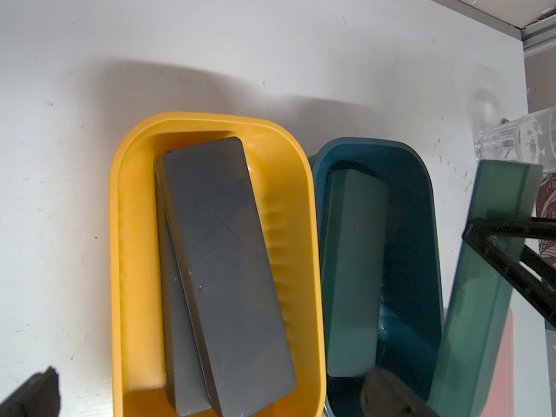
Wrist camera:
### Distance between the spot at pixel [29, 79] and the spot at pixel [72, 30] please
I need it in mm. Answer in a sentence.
Between the spot at pixel [29, 79] and the spot at pixel [72, 30], the distance is 53 millimetres.

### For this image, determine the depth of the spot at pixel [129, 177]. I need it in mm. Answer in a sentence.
The spot at pixel [129, 177] has a depth from the camera of 255 millimetres.

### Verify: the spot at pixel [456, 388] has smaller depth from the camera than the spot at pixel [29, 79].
No

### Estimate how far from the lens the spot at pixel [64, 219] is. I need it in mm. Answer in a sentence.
The scene depth at the spot at pixel [64, 219] is 230 millimetres.

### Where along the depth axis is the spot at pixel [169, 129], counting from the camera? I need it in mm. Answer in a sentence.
The camera sees the spot at pixel [169, 129] at a depth of 229 millimetres.

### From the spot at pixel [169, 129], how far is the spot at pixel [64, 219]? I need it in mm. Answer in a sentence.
In the real scene, the spot at pixel [169, 129] and the spot at pixel [64, 219] are separated by 106 millimetres, point to point.

